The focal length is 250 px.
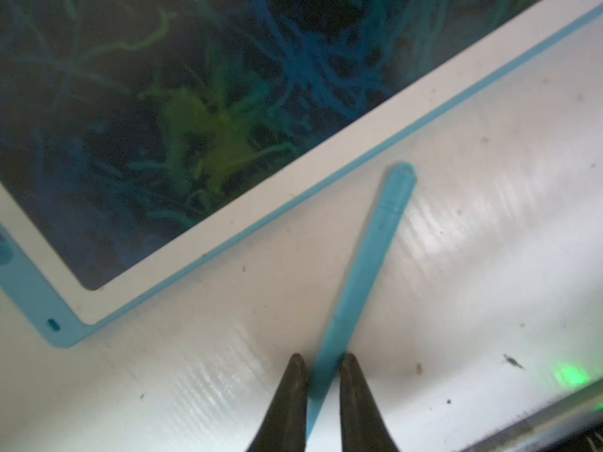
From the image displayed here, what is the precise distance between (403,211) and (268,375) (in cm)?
7.2

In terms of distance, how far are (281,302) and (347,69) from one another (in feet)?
0.228

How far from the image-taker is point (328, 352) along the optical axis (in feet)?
0.286

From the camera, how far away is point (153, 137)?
7.5 centimetres

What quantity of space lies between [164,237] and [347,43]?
75 mm

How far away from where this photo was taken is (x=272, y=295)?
0.086 m

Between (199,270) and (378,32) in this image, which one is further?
(199,270)

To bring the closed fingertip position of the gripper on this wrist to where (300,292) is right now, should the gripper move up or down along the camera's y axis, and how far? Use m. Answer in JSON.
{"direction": "up", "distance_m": 0.029}

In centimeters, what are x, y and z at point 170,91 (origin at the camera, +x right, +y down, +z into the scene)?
(-3.5, -3.4, 7.2)

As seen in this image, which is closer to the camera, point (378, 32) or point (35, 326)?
point (378, 32)

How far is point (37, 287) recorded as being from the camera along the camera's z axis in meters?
0.089

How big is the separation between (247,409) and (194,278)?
0.052 meters

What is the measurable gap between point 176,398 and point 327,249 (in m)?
0.077

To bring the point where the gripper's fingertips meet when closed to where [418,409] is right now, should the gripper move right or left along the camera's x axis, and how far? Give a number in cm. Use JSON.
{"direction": "right", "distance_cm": 3.6}

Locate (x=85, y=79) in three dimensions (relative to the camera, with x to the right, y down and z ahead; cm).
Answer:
(-5.8, -3.7, 7.3)

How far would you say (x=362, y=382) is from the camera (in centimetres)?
7.7

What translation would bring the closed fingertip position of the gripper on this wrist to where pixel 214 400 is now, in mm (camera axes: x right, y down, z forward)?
(-41, 11, 2)

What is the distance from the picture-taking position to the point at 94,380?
0.323 ft

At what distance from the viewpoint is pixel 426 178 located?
74mm

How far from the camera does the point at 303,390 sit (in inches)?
3.19

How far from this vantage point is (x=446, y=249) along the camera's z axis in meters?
0.079

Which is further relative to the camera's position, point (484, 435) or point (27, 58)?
point (484, 435)

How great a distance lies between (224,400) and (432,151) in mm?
109

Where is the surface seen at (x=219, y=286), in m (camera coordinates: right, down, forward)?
(-0.027, 0.019, 0.087)

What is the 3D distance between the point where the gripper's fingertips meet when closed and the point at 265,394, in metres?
0.023
